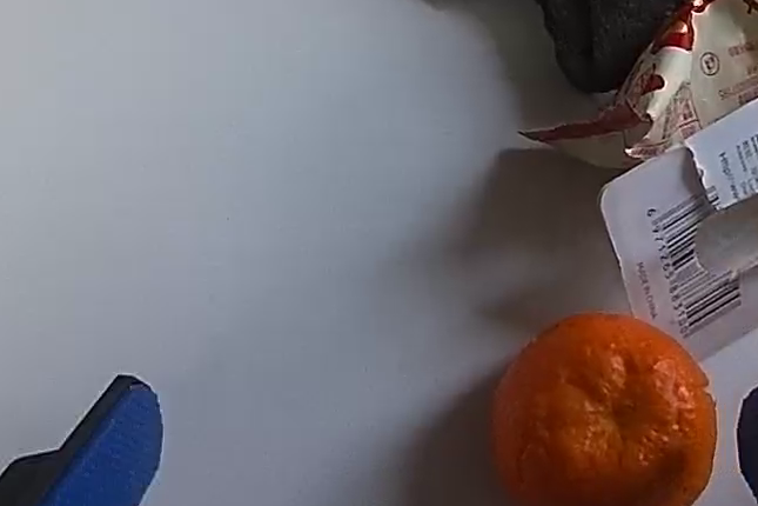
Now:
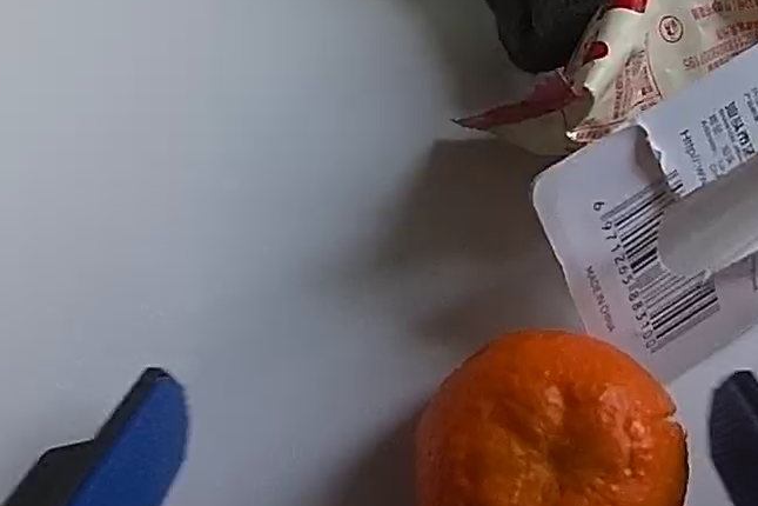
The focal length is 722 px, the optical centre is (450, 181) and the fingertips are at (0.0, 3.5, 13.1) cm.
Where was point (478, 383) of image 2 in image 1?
[555, 352]
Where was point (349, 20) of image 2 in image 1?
[419, 37]
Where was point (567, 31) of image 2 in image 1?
[621, 60]
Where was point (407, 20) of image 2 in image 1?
[474, 39]
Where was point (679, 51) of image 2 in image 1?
[716, 83]
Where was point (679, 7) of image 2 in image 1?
[718, 45]
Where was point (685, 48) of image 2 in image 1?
[721, 81]
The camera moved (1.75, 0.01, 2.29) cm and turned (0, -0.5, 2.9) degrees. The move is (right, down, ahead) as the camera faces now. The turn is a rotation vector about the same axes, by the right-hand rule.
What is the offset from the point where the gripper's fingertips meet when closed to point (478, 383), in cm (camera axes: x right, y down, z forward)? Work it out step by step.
Same point in image 1: (555, 352)
Lens distortion: small
With the camera's turn undone = (555, 352) rotated by (0, 0.5, -2.9) degrees = (570, 347)
Shift in x = 570 − 478 = 92 px
Pixels from centre = 570 − 450 = 120 px
Depth = (focal length × move right − pixels from centre × move ahead) / shift = (722 × 1.75 − 120 × 2.29) / 92 = (1263.5 − 274.8) / 92 = 988.7 / 92 = 10.7 cm
Right of the camera = (x − centre x) × depth / focal length = (478 − 450) × 10.7 / 722 = 0.4 cm
Down from the camera = (y − centre y) × depth / focal length = (383 − 181) × 10.7 / 722 = 3.0 cm
From the fingertips = (right, down, depth) − fingertips = (0.4, 3.0, 10.7) − (0.0, 3.5, 13.1) = (0.4, -0.5, -2.4) cm
Would the fingertips close on that exact spot? maybe
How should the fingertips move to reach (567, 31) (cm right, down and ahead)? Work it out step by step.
Same point in image 1: (621, 60)
Lens distortion: small
With the camera's turn undone = (621, 60) rotated by (0, 0.5, -2.9) degrees = (621, 51)
Shift in x = 621 − 567 = 54 px
Pixels from centre = 621 − 450 = 171 px
Depth = (focal length × move right − pixels from centre × move ahead) / shift = (722 × 1.75 − 171 × 2.29) / 54 = (1263.5 − 391.59) / 54 = 871.91 / 54 = 16.1 cm
Right of the camera = (x − centre x) × depth / focal length = (567 − 450) × 16.1 / 722 = 2.6 cm
Down from the camera = (y − centre y) × depth / focal length = (31 − 181) × 16.1 / 722 = -3.3 cm
From the fingertips = (right, down, depth) − fingertips = (2.6, -3.3, 16.1) − (0.0, 3.5, 13.1) = (2.6, -6.8, 3.0) cm
Would the fingertips close on that exact spot? no
